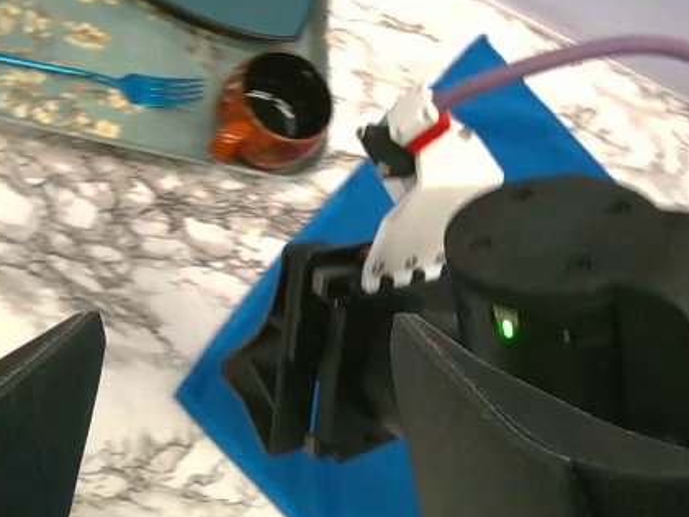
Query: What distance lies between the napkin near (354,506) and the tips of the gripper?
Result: The gap is 0.344 metres.
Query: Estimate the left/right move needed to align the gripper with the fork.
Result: From here, 0.085 metres left.
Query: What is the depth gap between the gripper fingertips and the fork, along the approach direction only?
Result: About 0.306 metres.
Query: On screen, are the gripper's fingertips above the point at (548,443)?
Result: Yes.
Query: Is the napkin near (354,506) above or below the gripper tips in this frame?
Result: The napkin near (354,506) appears below the gripper tips in the frame.
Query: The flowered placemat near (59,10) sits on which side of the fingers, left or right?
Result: I'm going with left.
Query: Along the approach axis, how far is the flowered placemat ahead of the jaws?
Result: 0.344 metres along the approach axis.
